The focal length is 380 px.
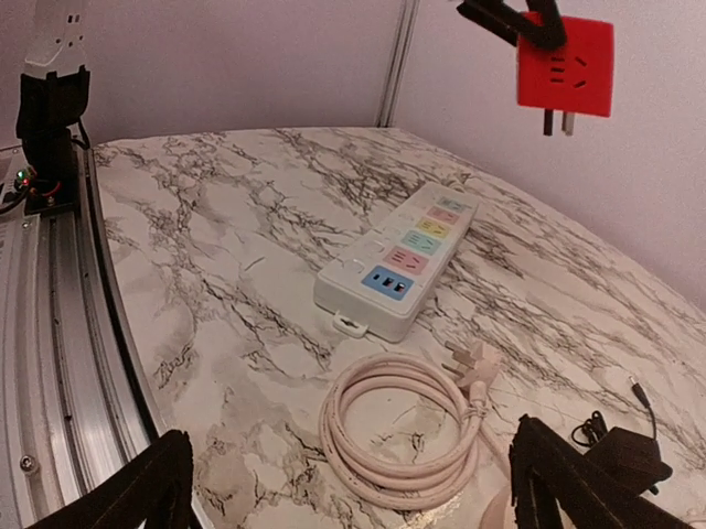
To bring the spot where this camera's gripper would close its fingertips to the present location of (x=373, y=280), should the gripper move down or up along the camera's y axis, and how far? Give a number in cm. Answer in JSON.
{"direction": "up", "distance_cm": 3.7}

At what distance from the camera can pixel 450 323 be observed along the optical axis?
31.6cm

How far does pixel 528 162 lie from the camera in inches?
27.34

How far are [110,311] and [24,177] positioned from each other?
0.266m

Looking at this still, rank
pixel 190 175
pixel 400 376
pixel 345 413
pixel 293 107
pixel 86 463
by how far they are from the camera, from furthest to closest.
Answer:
pixel 293 107, pixel 190 175, pixel 400 376, pixel 345 413, pixel 86 463

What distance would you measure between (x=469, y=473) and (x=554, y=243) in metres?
0.424

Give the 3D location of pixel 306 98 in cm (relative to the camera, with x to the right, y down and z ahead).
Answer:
(-8.7, -37.4, 81.6)

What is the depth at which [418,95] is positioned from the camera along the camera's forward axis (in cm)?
87.9

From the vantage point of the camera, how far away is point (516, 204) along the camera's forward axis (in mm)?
616

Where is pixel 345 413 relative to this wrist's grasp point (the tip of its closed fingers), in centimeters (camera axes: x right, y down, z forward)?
(0.0, 4.3, 13.1)

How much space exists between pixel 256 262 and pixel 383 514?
23.5 cm

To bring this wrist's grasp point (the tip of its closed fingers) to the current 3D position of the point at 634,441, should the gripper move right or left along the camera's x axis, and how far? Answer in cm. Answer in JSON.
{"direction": "right", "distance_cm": 14.2}

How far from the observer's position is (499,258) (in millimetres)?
433

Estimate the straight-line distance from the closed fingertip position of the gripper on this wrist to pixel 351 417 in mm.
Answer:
136

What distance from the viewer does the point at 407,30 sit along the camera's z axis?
83.9 centimetres

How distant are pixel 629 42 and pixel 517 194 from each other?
14.75 inches

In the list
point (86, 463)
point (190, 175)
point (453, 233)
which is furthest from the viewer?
point (190, 175)

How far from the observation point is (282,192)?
1.543 ft

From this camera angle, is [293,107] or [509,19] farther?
[293,107]

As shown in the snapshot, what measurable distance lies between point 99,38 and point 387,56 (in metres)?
0.683

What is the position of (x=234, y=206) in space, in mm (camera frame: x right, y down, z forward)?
(-125, -63, 419)

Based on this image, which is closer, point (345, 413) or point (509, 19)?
point (509, 19)

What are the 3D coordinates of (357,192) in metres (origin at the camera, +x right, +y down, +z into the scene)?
(0.019, -0.095, 0.514)

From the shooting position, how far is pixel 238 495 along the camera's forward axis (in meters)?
0.166

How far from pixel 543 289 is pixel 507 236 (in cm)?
11.8

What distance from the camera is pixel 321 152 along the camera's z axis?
63.4cm

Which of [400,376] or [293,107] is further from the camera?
[293,107]
